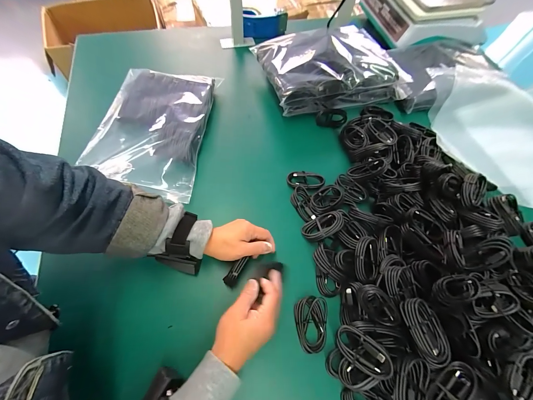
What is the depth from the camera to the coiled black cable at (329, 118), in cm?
55.6
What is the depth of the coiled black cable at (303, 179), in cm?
47.0
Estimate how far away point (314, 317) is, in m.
0.35
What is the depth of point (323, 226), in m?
0.41
